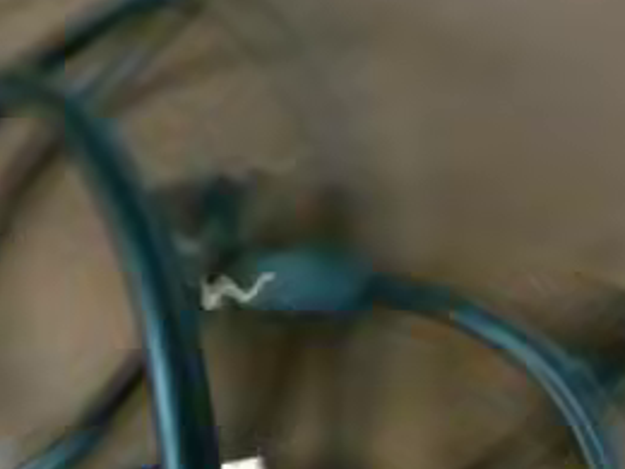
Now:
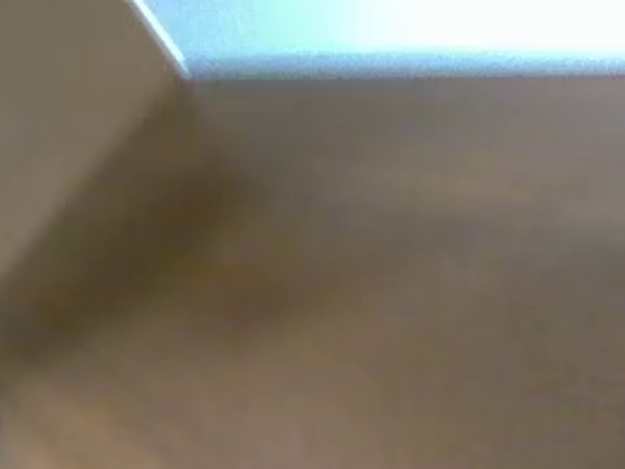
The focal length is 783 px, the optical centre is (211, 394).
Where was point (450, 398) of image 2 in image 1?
[484, 13]
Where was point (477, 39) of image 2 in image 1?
out of view
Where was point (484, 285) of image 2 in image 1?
out of view
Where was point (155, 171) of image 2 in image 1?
out of view
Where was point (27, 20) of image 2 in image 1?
out of view
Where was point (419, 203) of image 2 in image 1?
out of view
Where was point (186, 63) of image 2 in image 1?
out of view
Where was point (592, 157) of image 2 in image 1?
out of view
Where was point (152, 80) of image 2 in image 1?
out of view
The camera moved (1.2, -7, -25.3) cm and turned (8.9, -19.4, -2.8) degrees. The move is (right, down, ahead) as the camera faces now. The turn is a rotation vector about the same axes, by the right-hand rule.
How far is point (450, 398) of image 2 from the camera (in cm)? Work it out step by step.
In image 1: (484, 13)
Lens distortion: small
Without the rotation = (484, 13) rotated by (-8.9, 19.4, 2.8) degrees = (823, 117)
Disparity in x = 823 - 450 = 373 px
Pixels from centre = 823 - 211 = 612 px
Depth = (focal length * move right - pixels from centre * move ahead) / disparity = (783 * 1.2 - 612 * (-25.3)) / 373 = (939.6 - (-15483.6)) / 373 = 16423.2 / 373 = 44.0 cm
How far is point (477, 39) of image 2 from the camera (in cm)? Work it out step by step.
In image 1: out of view, so can't triangulate
Depth ≈ 59.6 cm
